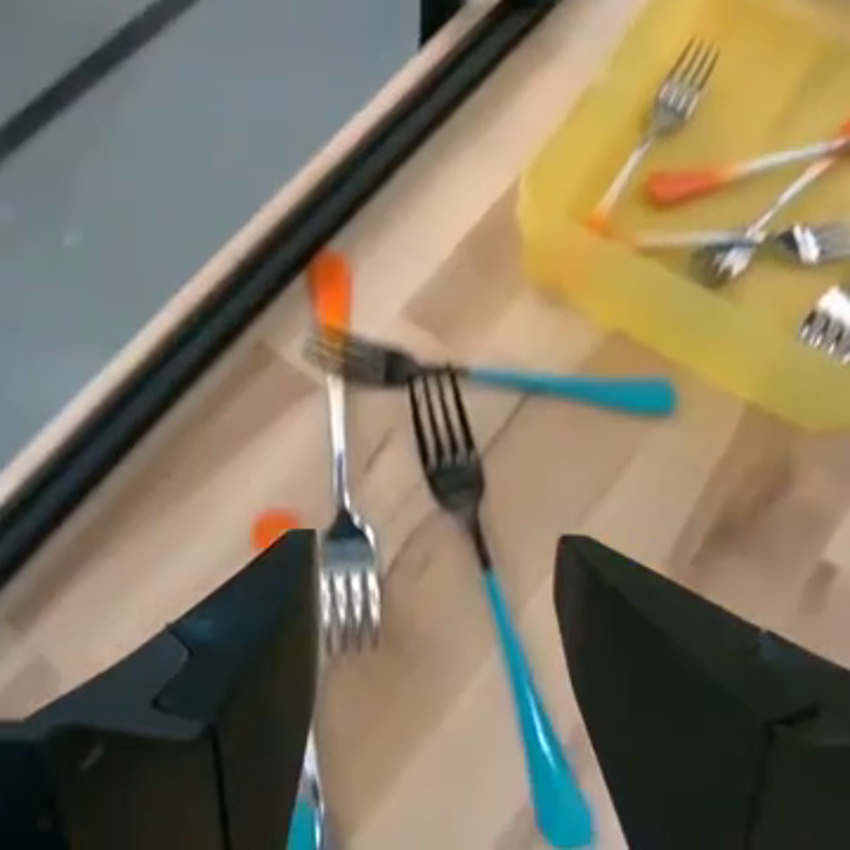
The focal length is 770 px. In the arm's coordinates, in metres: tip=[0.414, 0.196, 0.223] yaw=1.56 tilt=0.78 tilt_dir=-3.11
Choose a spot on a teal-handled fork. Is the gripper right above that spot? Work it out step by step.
Teal-handled fork: pixel (494, 600)
Going straight down, the gripper lands at: (420, 705)
Offset right in the picture: about 0.033 m
Offset up in the picture: about 0.041 m
Picture right, in the arm's axes = (cos(yaw), sin(yaw)) = (cos(1.56), sin(1.56)) = (0.011, 1.000)
Picture up, in the arm's axes = (-sin(yaw), cos(yaw)) = (-1.000, 0.011)
Move = offset right * picture right + offset up * picture up = 0.033 * (0.011, 1.000) + 0.041 * (-1.000, 0.011) = (-0.041, 0.033) m
New position = tip + move = (0.414, 0.196) + (-0.041, 0.033) = (0.373, 0.229) m
Length of the move = sqrt((-0.041)^2 + 0.033^2) = 0.053 m
Lined up (within 0.02 m)? 0.053 >= 0.02, so no
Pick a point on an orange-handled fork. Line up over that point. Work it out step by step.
Orange-handled fork: pixel (343, 449)
Going straight down, the gripper lands at: (420, 705)
Offset right in the picture: about -0.032 m
Offset up in the picture: about 0.112 m
Picture right, in the arm's axes = (cos(yaw), sin(yaw)) = (cos(1.56), sin(1.56)) = (0.011, 1.000)
Picture up, in the arm's axes = (-sin(yaw), cos(yaw)) = (-1.000, 0.011)
Move = offset right * picture right + offset up * picture up = -0.032 * (0.011, 1.000) + 0.112 * (-1.000, 0.011) = (-0.112, -0.031) m
New position = tip + move = (0.414, 0.196) + (-0.112, -0.031) = (0.302, 0.165) m
Length of the move = sqrt((-0.112)^2 + (-0.031)^2) = 0.116 m
Lined up to begin with (within 0.02 m)? 0.116 >= 0.02, so no
